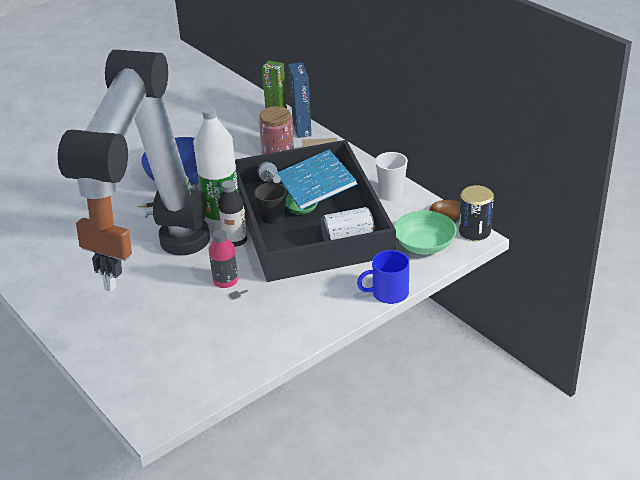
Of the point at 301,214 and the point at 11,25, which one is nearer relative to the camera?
the point at 301,214

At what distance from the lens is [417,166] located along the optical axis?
3.027 metres

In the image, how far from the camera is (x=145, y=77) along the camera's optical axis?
192.4 centimetres

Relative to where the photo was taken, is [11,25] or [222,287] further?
[11,25]

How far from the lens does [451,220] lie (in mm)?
2294

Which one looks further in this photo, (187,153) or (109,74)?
(187,153)

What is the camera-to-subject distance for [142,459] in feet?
6.042

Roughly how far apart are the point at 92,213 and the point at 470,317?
159.1 centimetres

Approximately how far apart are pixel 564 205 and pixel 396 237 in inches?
22.54

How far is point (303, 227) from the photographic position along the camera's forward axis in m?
2.367

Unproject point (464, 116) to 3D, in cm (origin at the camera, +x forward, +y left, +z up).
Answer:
(275.7, -39.8, 34.0)

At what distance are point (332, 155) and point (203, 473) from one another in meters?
0.964

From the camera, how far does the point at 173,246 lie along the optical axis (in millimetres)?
2289

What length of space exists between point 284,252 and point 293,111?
0.640 meters

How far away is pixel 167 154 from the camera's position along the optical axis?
6.932 ft

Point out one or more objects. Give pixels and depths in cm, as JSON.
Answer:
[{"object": "can", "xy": [347, 224], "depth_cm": 226.2}, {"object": "book", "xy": [316, 179], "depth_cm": 235.1}]

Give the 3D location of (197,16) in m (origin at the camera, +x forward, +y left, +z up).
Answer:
(3.735, 0.458, 0.835)

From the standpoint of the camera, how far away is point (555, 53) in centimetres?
239.4
